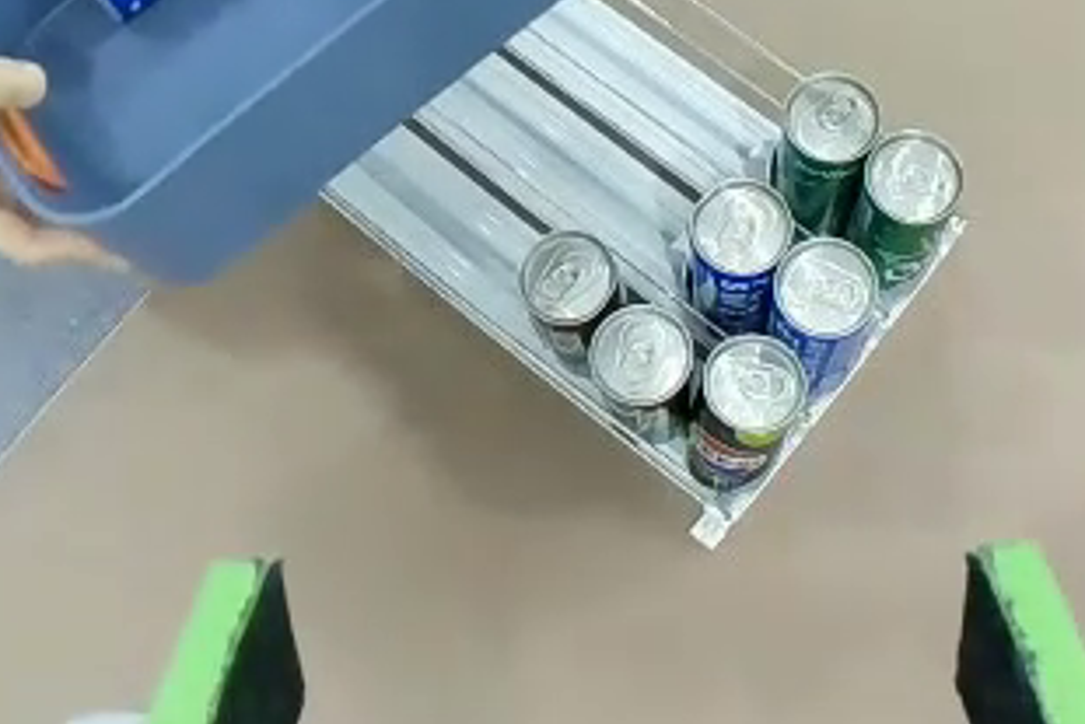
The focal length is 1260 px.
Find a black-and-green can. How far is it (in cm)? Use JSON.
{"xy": [831, 120], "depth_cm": 64.5}
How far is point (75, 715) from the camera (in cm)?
67.5
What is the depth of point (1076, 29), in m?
0.818
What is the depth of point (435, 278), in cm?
76.7
